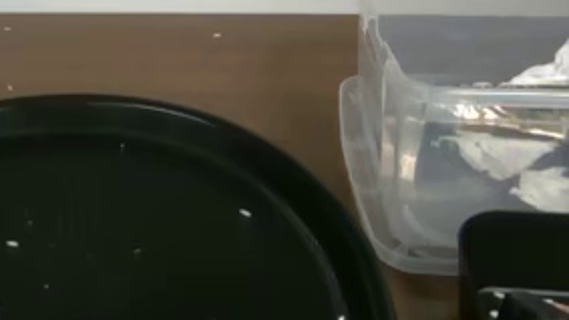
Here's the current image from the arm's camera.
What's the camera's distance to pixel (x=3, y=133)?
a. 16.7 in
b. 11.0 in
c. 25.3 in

a. 16.7 in

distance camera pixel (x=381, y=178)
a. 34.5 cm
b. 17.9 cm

a. 34.5 cm

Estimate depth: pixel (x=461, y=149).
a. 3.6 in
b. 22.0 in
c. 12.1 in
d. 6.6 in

c. 12.1 in

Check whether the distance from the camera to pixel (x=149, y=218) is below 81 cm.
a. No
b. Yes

b. Yes

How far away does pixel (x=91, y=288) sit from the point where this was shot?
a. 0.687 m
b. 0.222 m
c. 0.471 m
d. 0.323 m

d. 0.323 m

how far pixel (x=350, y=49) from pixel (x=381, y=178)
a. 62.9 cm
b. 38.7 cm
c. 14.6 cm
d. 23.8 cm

d. 23.8 cm

